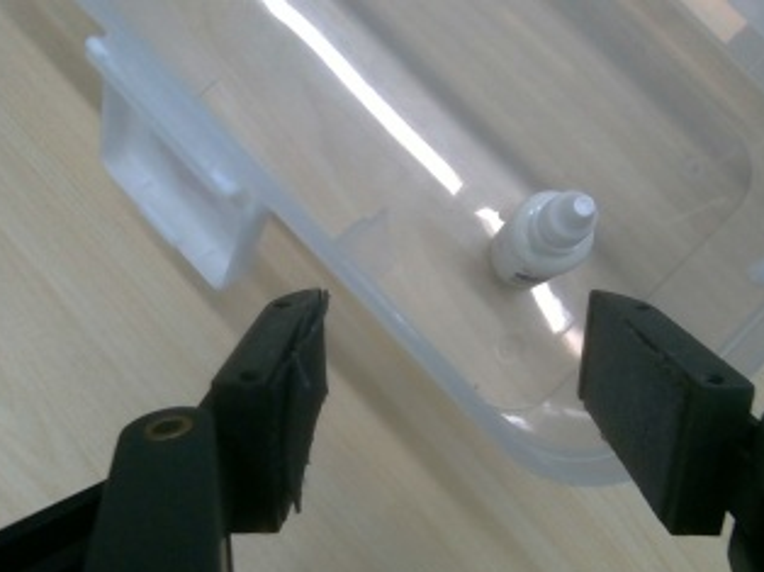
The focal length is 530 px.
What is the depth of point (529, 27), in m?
0.25
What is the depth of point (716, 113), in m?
0.25
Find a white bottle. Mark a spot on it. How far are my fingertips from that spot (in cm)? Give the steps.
Where the fingertips would meet: at (447, 322), depth ≈ 11.2 cm
White bottle: at (543, 237), depth ≈ 17.5 cm
Ahead = object depth - fingertip depth = 17.5 - 11.2 = 6.3 cm
Right of the fingertips ≈ 3.7 cm
Down from the fingertips ≈ -2.5 cm
Straight-line distance = √(ahead² + right² + down²) = √(6.3² + 3.7² + (-2.5)²) = 7.7 cm
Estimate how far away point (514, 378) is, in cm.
23.7
